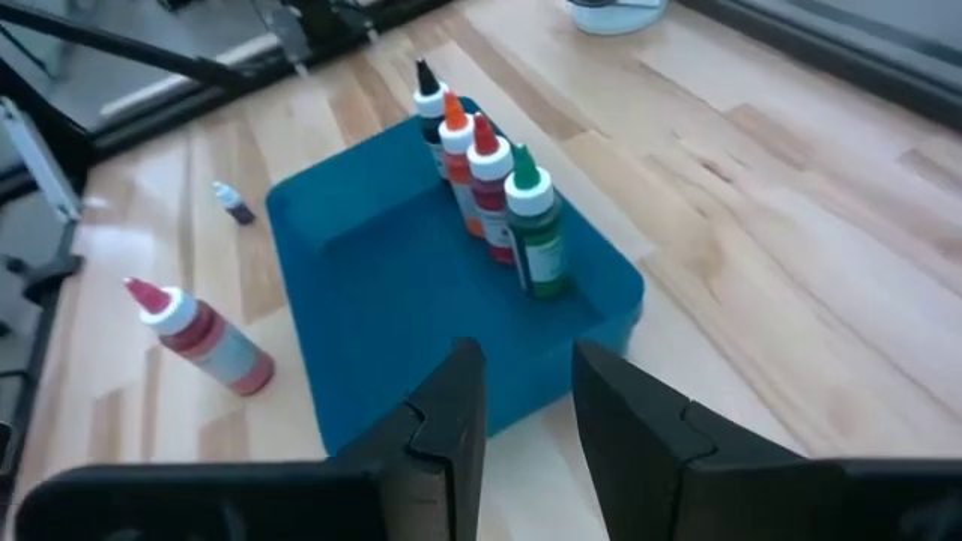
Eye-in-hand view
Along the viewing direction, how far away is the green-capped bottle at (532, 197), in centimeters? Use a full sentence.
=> The green-capped bottle at (532, 197) has a depth from the camera of 27.5 cm.
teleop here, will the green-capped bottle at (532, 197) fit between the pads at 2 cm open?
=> no
